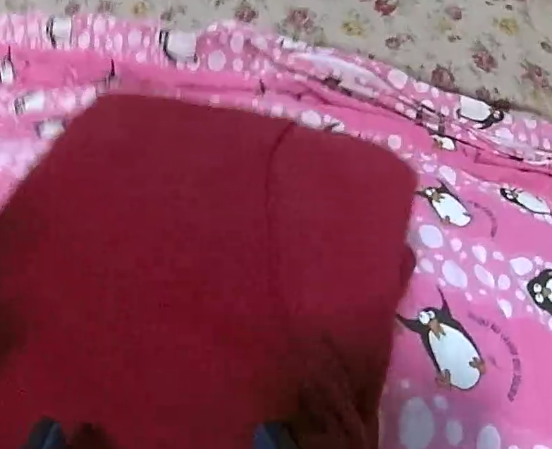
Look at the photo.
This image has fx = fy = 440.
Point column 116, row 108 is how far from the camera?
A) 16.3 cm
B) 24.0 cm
B)
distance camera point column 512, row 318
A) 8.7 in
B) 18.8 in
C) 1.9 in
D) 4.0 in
A)
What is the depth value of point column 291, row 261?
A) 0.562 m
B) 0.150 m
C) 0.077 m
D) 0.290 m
B)
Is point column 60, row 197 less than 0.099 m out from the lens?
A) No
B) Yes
A)
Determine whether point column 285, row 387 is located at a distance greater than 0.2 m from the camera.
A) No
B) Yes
A)
